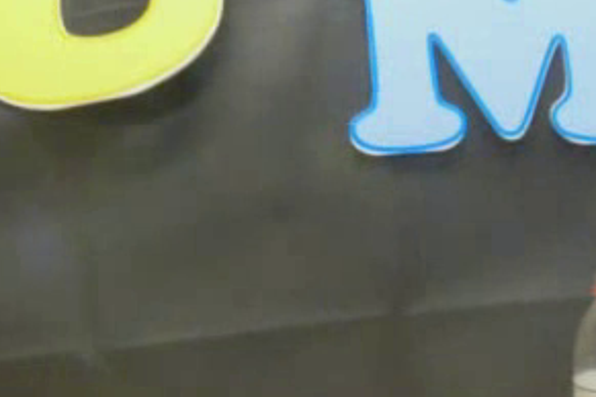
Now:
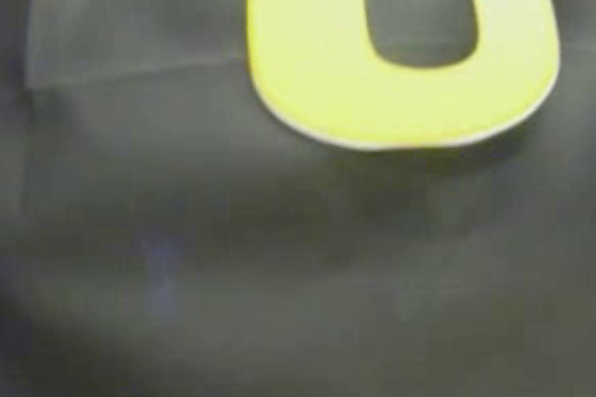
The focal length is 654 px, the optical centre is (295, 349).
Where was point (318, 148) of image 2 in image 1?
[17, 113]
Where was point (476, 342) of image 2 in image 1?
[158, 273]
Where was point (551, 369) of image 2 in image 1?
[232, 294]
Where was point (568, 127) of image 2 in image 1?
[255, 66]
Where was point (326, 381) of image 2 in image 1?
[37, 315]
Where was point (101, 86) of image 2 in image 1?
out of view
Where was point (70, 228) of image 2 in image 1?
out of view
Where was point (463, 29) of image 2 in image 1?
out of view
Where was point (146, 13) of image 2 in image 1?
out of view
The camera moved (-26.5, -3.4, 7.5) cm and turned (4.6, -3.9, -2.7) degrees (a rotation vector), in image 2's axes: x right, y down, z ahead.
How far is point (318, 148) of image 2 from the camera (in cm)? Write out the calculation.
Match in image 1: (17, 113)
Lens distortion: too large to triangulate
Depth by eye ≈ 59.3 cm
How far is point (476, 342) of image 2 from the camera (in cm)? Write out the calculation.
Match in image 1: (158, 273)
Lens distortion: too large to triangulate
Depth by eye ≈ 60.4 cm
